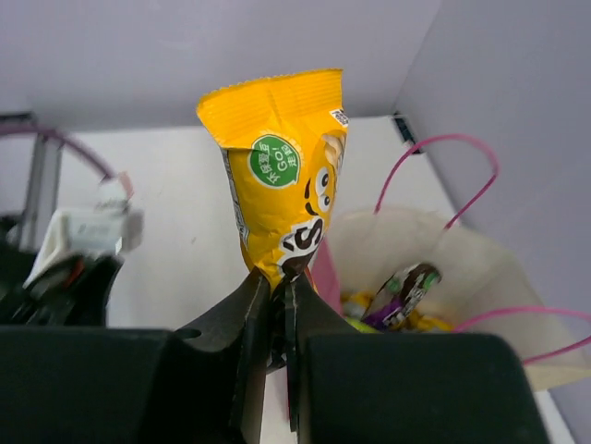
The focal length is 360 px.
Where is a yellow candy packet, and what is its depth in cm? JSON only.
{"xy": [278, 129], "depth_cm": 10.5}
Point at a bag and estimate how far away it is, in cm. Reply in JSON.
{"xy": [366, 245], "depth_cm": 39.2}
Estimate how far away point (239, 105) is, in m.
0.101
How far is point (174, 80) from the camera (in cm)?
66.7
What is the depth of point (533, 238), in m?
0.552
